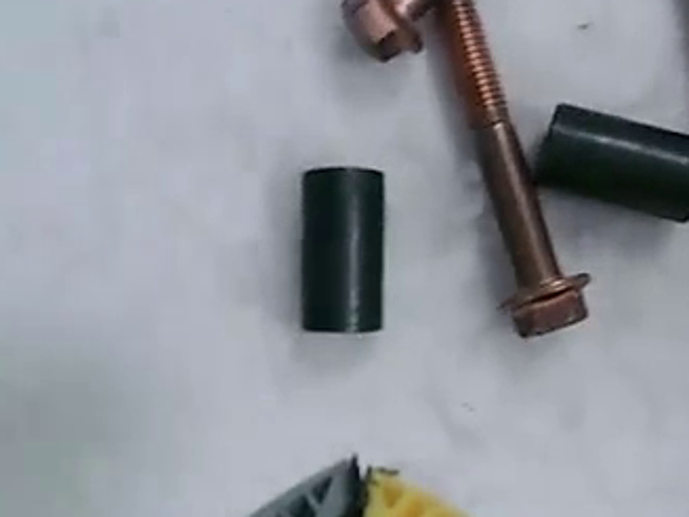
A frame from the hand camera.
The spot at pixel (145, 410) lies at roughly 219 millimetres from the camera.
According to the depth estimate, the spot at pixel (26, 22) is 227 millimetres from the camera.
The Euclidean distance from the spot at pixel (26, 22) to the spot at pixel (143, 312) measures 70 millimetres.
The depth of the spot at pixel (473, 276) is 210 millimetres.
